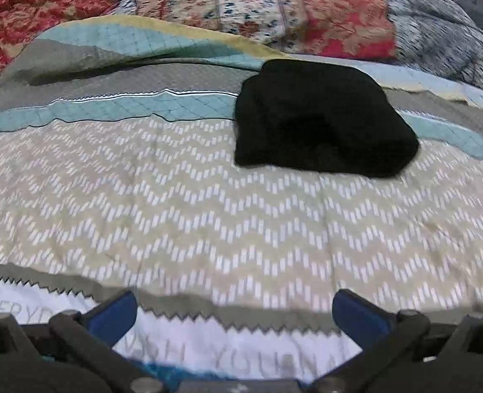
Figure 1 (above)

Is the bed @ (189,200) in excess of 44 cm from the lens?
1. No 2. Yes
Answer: 1
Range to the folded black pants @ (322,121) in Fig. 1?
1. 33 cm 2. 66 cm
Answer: 1
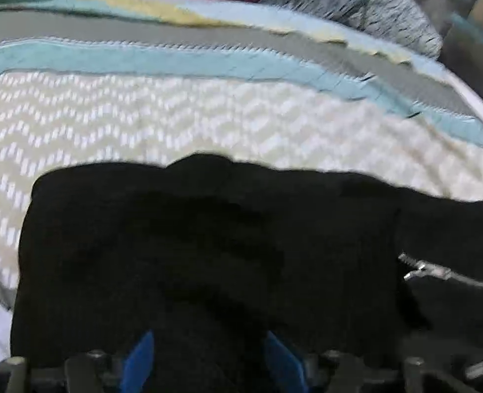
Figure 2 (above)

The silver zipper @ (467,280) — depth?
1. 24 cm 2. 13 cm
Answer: 1
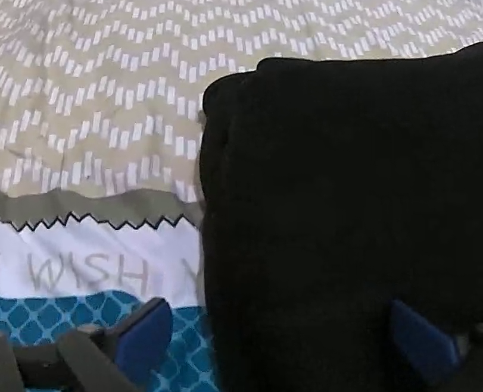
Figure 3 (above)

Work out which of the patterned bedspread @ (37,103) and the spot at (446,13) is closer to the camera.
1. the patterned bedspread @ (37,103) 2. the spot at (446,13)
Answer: 1
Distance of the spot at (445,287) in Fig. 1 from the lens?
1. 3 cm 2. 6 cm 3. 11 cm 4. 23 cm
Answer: 4
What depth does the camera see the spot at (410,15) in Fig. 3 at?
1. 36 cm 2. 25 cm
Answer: 1
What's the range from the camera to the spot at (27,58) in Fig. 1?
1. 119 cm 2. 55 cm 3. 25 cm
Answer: 2
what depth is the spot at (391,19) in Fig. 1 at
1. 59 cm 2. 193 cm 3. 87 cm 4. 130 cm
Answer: 1
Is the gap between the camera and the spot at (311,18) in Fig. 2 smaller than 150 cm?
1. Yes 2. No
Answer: 1
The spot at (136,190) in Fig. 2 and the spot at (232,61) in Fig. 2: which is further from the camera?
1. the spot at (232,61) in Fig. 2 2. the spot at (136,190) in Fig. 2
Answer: 1
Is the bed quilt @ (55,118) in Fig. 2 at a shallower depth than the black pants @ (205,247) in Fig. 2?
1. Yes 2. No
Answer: 2
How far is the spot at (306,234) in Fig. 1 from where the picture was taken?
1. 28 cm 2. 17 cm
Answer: 1
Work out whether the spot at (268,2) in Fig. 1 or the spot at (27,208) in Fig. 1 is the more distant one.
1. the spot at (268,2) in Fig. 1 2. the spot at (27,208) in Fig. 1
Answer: 1
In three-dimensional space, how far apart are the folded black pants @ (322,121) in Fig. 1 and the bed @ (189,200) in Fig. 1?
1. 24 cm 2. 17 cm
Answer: 2
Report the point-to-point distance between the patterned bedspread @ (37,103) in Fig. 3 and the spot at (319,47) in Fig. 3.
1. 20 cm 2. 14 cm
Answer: 1
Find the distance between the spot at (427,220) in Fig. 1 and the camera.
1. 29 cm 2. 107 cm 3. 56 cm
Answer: 1
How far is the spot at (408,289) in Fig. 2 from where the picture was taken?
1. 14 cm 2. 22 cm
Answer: 2
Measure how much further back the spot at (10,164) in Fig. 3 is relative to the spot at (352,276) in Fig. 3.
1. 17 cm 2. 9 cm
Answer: 2
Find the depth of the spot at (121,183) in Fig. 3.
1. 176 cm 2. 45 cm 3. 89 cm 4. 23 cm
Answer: 4
